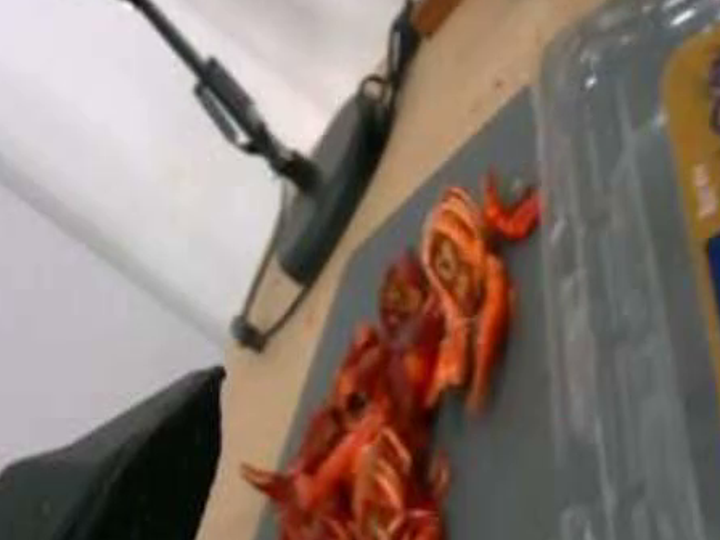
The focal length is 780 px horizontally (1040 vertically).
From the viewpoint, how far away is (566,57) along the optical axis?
0.398 meters

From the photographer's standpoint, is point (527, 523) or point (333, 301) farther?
point (333, 301)

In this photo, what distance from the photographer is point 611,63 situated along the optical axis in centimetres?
34.9

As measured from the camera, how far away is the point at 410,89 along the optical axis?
0.661 meters

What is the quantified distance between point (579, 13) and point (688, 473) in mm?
259

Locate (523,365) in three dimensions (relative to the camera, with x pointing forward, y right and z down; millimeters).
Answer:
(313, 67, 29)

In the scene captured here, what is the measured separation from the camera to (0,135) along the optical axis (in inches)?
45.60

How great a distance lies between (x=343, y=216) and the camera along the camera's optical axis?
2.135 feet

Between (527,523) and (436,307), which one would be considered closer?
(527,523)

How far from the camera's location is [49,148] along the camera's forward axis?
1.127 metres

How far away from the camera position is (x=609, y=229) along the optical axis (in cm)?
29.7

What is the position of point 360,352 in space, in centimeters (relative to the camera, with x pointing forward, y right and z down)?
(41.9, 0.2, 3.4)

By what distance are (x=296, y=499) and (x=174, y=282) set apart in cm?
86.5

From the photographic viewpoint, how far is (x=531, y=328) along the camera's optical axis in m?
0.320

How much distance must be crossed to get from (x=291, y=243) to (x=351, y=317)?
16.6cm

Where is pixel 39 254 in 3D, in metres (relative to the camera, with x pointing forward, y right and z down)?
(1.219, -0.457, -0.013)

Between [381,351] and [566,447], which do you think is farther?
[381,351]

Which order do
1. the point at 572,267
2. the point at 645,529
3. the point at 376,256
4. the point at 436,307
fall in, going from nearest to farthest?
the point at 645,529 < the point at 572,267 < the point at 436,307 < the point at 376,256

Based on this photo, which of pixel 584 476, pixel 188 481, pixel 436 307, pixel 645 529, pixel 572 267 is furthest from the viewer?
pixel 436 307

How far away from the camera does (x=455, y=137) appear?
515 millimetres

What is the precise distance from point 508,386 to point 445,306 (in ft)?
0.215

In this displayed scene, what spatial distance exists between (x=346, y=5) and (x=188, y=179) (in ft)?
1.162
